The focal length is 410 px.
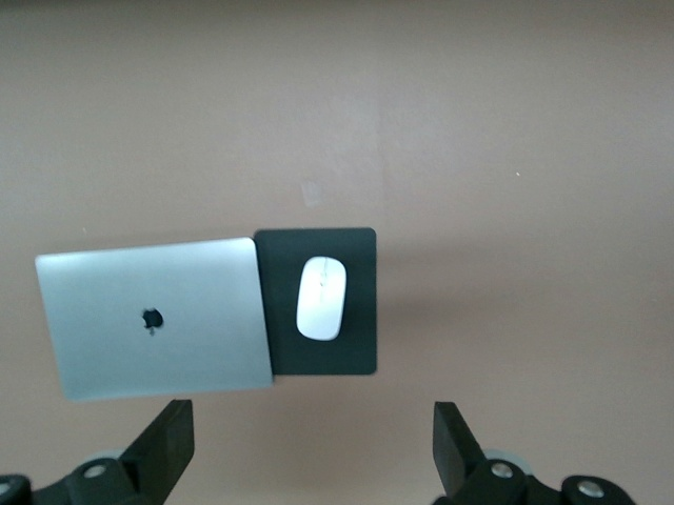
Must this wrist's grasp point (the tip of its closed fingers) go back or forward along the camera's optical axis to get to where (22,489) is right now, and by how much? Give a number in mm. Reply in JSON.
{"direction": "back", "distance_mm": 65}

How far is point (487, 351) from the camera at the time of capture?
0.560 meters

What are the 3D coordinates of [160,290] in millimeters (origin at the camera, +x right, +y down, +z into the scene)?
(-242, 46, 548)

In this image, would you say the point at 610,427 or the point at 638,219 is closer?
the point at 638,219

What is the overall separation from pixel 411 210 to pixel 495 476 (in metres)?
0.449

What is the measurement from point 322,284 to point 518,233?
0.265m

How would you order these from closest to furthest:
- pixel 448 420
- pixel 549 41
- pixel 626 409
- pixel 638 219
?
1. pixel 448 420
2. pixel 549 41
3. pixel 638 219
4. pixel 626 409

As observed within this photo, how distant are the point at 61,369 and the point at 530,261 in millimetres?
669

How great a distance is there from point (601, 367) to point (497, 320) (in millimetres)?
163

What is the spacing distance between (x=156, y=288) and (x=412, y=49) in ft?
1.482

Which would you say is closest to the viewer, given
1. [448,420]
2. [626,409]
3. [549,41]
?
[448,420]

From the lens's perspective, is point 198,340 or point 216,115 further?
point 198,340

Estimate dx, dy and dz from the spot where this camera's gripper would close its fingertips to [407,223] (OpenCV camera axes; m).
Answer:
(0.098, -0.106, 0.370)

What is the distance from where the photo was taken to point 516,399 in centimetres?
57.0

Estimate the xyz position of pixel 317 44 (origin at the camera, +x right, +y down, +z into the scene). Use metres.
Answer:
(-0.028, -0.262, 0.501)

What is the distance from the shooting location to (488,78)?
1.643ft

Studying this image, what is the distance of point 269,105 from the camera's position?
51.5cm

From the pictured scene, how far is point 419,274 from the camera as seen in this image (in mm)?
545

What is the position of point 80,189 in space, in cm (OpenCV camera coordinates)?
(-34.7, -9.0, 54.1)

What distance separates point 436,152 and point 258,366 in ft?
1.221

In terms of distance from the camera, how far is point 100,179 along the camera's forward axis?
53.8cm

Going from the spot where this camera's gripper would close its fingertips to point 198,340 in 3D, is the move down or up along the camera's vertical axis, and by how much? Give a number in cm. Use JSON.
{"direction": "down", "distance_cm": 5.2}

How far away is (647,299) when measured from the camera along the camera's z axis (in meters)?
0.541

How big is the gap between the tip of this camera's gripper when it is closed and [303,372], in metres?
0.422

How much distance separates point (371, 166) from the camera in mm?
524

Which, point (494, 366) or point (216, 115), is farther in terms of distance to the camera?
point (494, 366)

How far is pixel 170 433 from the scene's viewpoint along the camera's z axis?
131 mm
